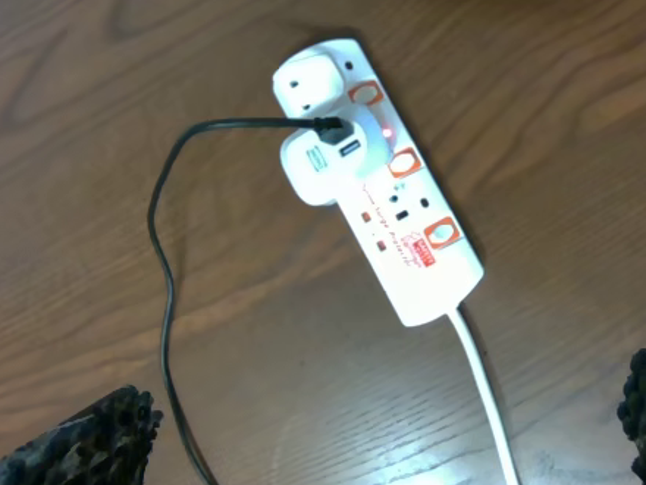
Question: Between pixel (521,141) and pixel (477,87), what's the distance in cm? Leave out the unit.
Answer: 5.0

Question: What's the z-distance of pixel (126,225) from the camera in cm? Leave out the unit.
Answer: 41.1

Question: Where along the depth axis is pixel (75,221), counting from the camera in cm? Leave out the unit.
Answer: 42.6

